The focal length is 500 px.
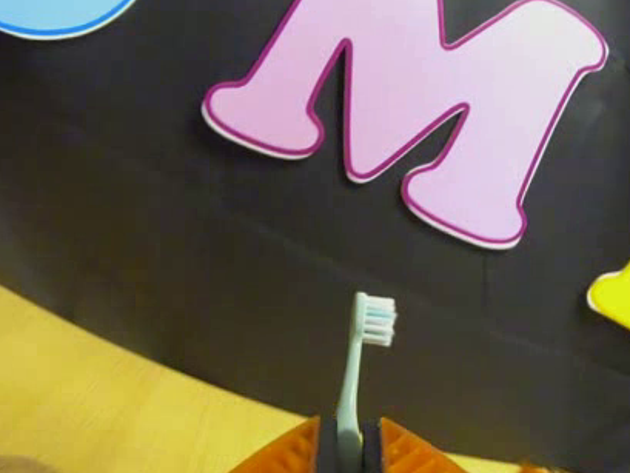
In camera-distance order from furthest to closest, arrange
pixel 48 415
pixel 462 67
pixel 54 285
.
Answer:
pixel 54 285
pixel 462 67
pixel 48 415

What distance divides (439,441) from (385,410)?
0.105 m

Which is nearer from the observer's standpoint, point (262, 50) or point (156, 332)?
point (262, 50)

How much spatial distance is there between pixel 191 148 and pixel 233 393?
340mm

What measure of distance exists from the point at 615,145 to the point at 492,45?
0.198m

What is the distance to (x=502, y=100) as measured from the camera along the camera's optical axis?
470 mm

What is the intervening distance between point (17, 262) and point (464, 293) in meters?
0.534

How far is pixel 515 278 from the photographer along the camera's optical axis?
528 mm

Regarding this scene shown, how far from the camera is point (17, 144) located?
1.521 ft

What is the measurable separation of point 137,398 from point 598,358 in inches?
22.77

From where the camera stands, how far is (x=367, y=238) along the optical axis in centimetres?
51.4

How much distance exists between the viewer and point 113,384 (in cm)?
49.1

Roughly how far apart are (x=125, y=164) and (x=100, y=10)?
0.183 metres

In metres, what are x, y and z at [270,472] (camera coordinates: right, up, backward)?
(-0.012, -0.066, -0.109)

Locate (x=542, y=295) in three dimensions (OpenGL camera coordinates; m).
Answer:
(0.268, -0.082, -0.537)

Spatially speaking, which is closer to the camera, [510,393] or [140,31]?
[140,31]

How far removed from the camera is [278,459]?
0.381 feet

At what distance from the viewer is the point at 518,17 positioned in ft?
1.460

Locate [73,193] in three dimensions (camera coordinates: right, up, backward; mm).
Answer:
(-263, 49, -486)

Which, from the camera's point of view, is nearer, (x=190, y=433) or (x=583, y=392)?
(x=190, y=433)

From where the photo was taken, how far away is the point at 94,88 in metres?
0.444

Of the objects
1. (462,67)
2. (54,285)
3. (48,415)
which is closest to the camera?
(48,415)

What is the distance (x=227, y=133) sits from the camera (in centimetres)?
46.5
